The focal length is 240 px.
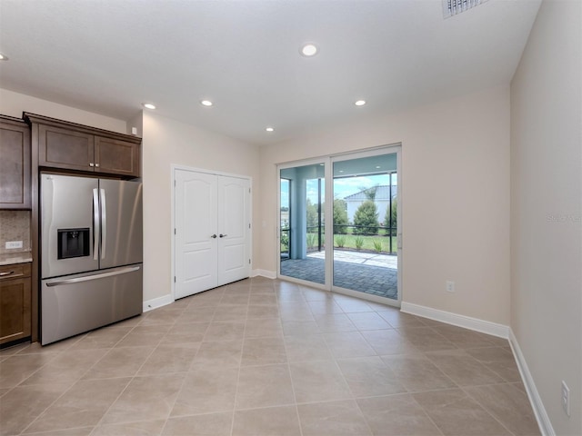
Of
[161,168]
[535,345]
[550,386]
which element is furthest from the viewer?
[161,168]

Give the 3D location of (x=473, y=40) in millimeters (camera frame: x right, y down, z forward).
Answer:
(1495, -1457, 1956)

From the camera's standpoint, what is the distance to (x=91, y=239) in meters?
2.79

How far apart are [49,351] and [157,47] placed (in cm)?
311

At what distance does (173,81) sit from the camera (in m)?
2.58

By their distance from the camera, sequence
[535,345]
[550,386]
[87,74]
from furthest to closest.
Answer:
1. [87,74]
2. [535,345]
3. [550,386]

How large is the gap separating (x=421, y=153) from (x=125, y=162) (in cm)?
395

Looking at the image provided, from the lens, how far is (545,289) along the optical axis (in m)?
1.59

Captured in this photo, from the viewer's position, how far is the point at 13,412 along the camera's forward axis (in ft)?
5.40

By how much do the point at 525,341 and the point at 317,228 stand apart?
10.1 feet

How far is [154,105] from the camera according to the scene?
3.18 metres

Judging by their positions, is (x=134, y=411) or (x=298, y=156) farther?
(x=298, y=156)

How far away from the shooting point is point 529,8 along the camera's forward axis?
165 centimetres

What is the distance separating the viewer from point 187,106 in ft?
10.5

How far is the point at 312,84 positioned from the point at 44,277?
3517 mm

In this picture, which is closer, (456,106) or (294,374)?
(294,374)

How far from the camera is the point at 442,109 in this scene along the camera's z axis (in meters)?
3.01

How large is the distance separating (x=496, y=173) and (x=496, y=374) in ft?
6.59

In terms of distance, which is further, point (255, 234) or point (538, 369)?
point (255, 234)

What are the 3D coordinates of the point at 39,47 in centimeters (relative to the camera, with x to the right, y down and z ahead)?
(-216, -147, 205)

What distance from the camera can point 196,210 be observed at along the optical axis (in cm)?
406

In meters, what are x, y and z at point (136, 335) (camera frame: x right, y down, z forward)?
(-1.76, 1.34, 2.72)

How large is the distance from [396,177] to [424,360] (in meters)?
2.38
